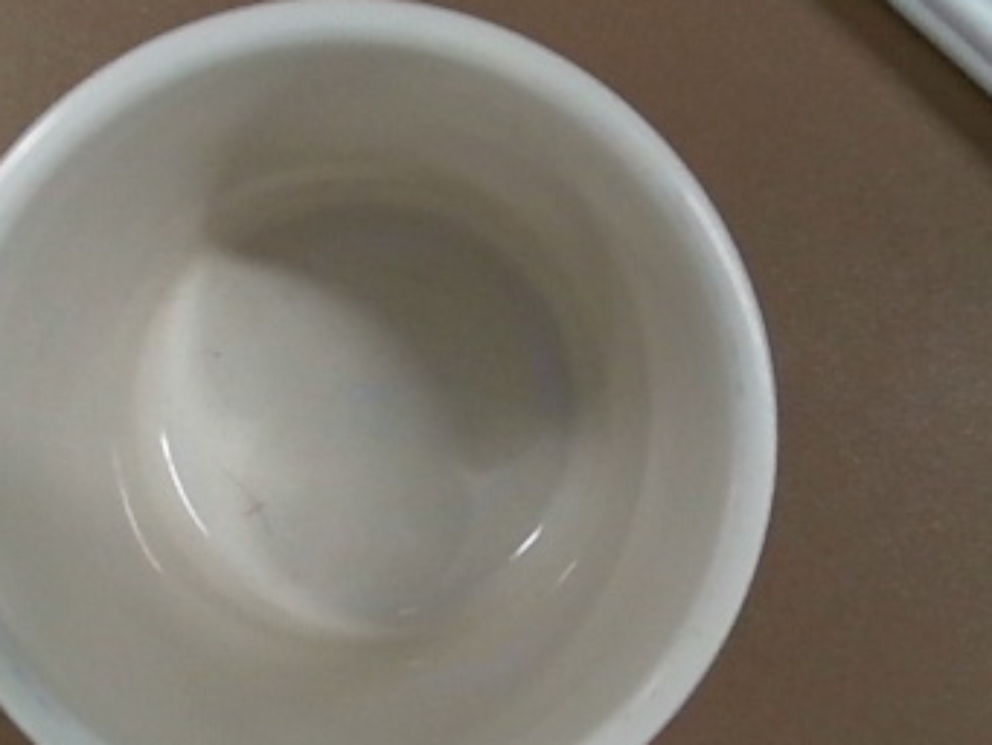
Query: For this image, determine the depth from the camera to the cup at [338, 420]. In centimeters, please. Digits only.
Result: 20.0
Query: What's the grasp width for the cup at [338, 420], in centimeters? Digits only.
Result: 10.0
